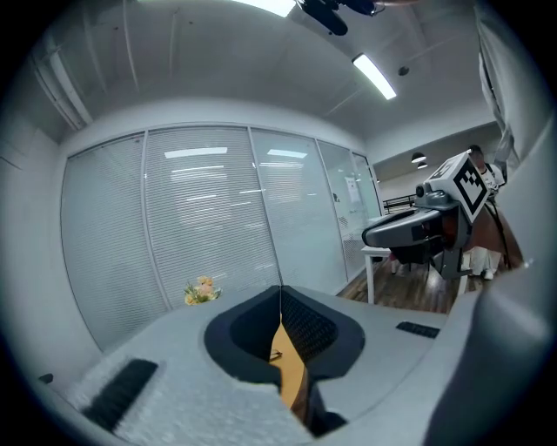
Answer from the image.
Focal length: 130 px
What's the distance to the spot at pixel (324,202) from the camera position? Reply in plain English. Maybe 1740 mm.
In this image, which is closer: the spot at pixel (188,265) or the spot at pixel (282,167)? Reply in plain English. The spot at pixel (188,265) is nearer the lens.
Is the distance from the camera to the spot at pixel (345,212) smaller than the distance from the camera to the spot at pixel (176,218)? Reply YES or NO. NO
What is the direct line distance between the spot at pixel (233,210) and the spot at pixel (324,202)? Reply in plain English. Around 1193 mm.
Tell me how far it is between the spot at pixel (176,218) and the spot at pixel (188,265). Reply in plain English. Estimated: 398 mm.
